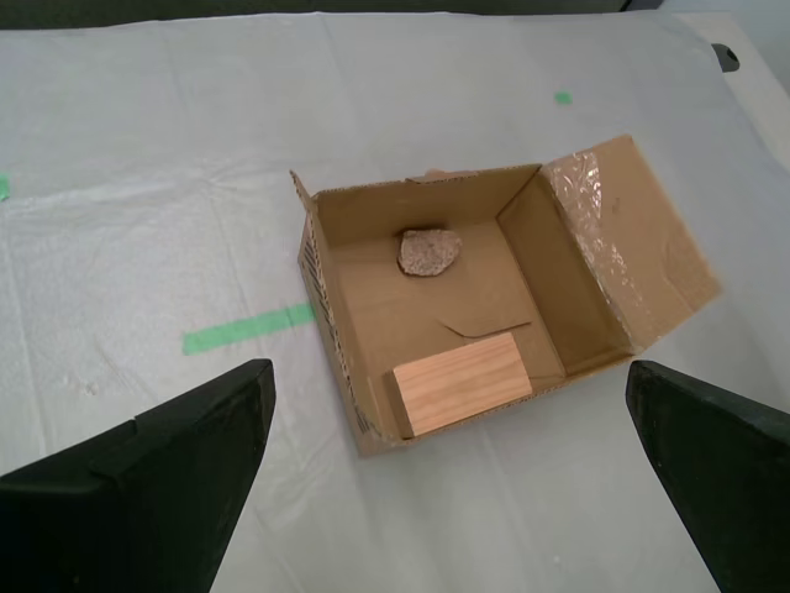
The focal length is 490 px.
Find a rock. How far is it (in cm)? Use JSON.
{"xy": [428, 252], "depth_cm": 49.6}
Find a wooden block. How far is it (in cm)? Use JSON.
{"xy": [446, 388], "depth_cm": 43.4}
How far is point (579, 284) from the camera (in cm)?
46.6
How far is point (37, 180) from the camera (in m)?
0.436
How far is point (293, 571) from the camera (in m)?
0.386
